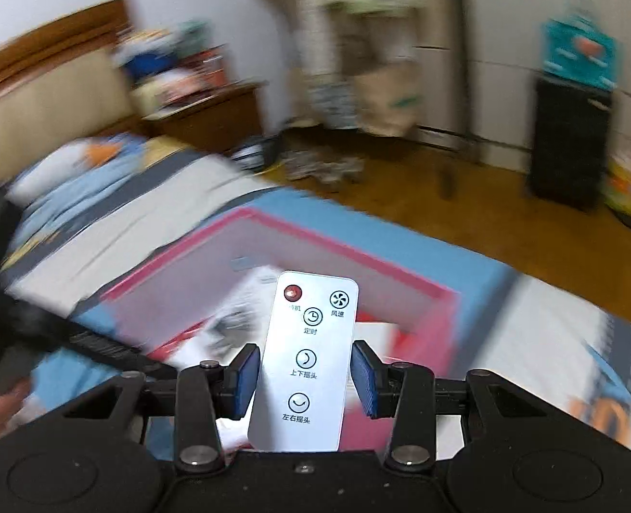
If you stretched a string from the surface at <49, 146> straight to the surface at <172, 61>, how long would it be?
Roughly 0.548 m.

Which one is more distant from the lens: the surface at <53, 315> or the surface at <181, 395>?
The surface at <53, 315> is further.

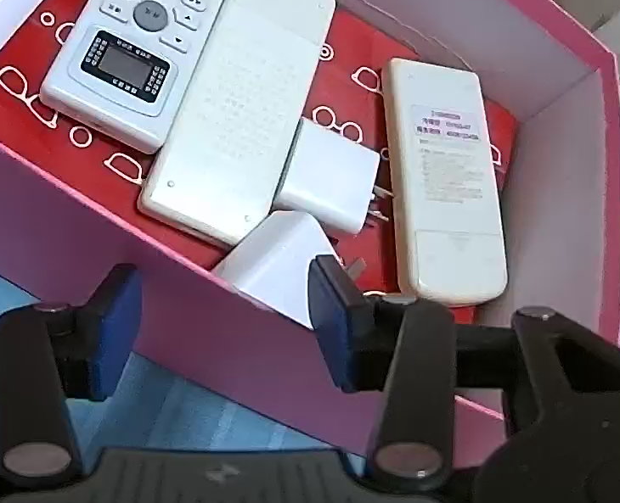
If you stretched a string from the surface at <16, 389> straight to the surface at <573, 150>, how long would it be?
Roughly 0.289 m.

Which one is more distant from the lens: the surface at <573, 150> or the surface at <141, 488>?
The surface at <573, 150> is further.

